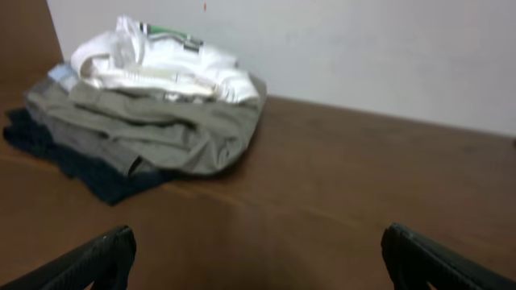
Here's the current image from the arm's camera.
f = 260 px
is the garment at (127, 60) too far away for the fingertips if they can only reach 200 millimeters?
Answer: Yes.
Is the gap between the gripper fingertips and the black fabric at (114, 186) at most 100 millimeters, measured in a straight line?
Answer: No.
